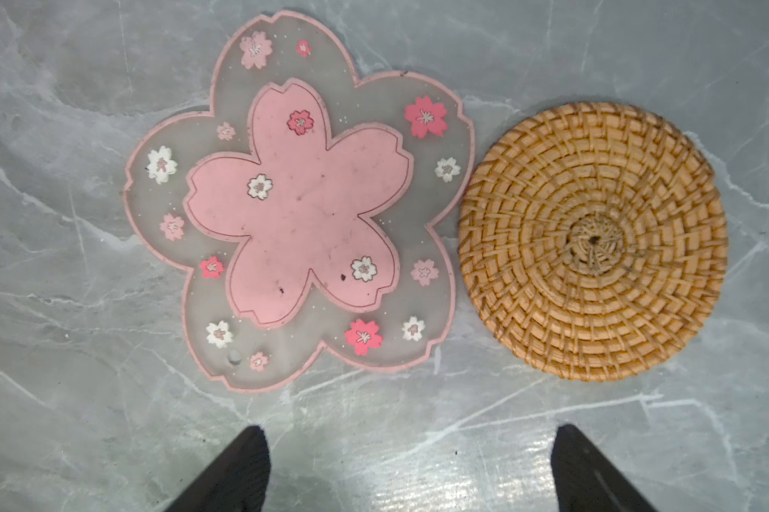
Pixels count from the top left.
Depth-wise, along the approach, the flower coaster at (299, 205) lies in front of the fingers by 9 centimeters.
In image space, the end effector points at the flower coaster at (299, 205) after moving up.
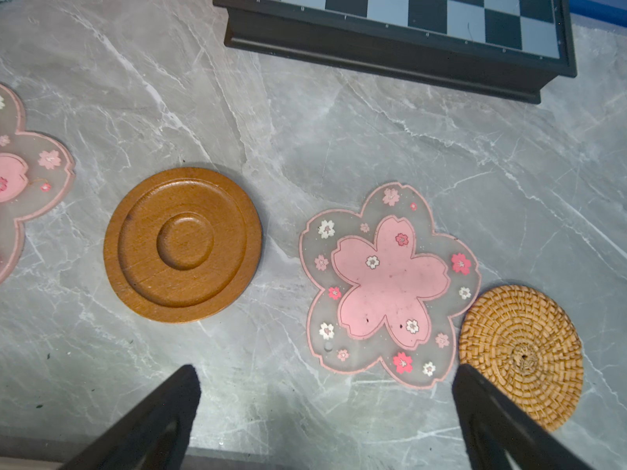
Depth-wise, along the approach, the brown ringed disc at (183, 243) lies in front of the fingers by 11 centimeters.
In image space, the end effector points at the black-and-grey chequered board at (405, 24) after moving up.
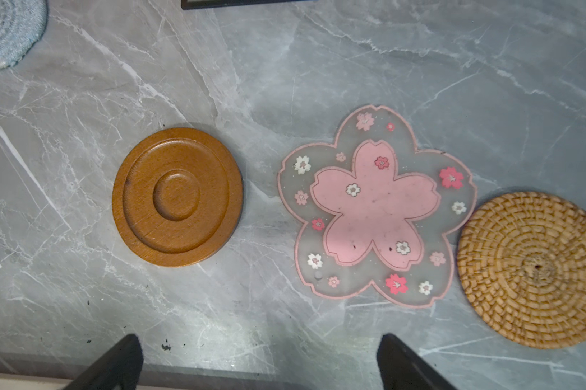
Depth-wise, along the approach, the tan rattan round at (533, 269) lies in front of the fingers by 8 centimeters.
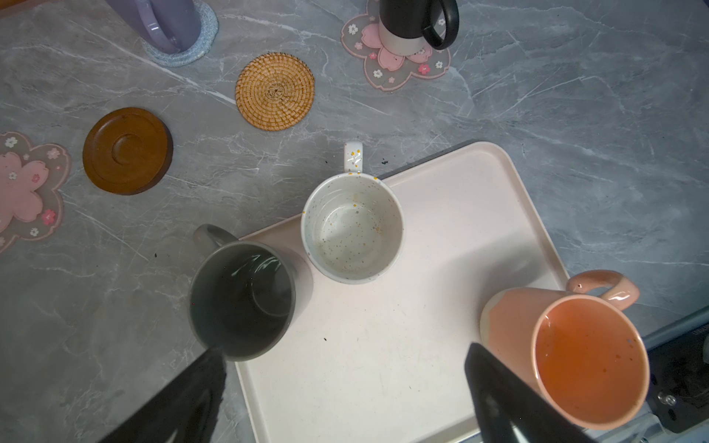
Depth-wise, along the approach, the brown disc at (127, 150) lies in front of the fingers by 27 centimeters.
